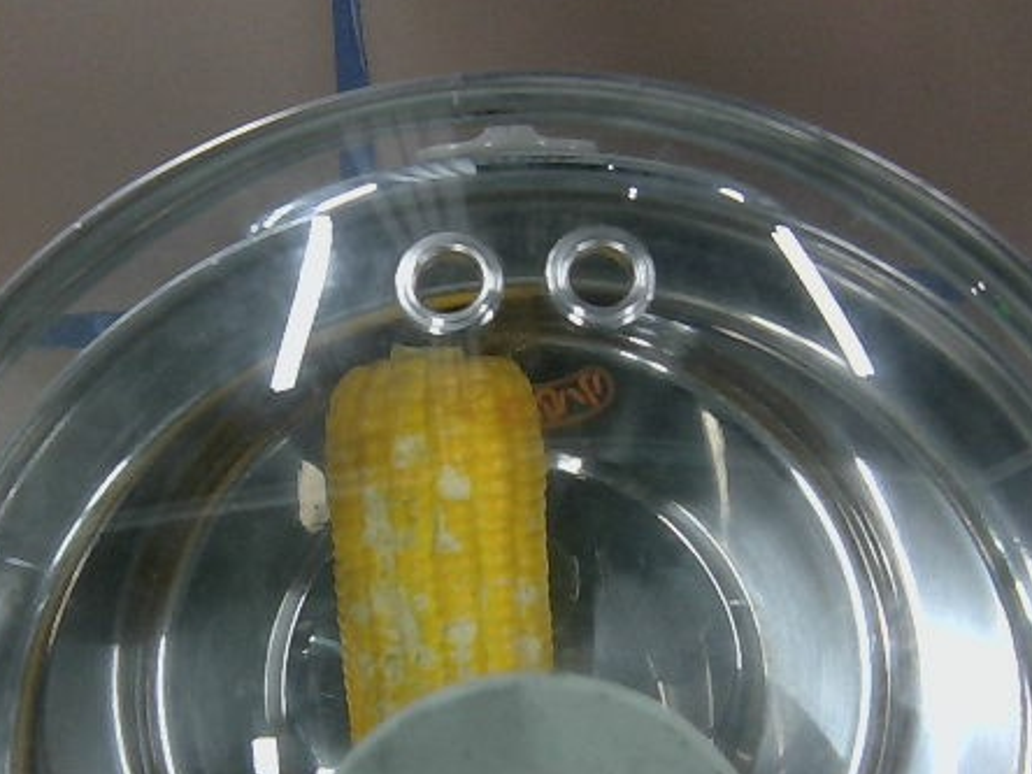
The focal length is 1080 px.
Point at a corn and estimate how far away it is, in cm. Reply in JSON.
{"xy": [433, 431], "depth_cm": 22.1}
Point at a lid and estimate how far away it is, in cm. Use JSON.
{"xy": [872, 519], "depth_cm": 24.7}
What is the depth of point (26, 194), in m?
0.317
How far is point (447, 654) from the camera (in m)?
0.228
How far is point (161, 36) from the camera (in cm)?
31.0
